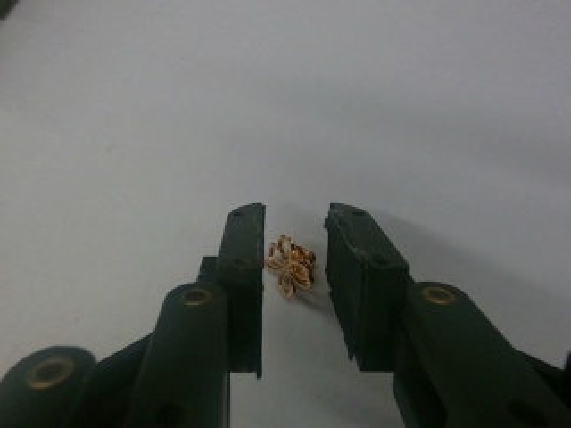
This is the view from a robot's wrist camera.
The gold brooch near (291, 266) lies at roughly 11.3 cm from the camera.
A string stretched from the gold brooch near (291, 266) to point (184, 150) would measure 6.1 cm.
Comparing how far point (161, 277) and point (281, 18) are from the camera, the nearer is point (161, 277).
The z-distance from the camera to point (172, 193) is 13.5 cm.
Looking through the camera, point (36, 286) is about 13.3 cm away.
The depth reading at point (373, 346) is 7.4 cm.
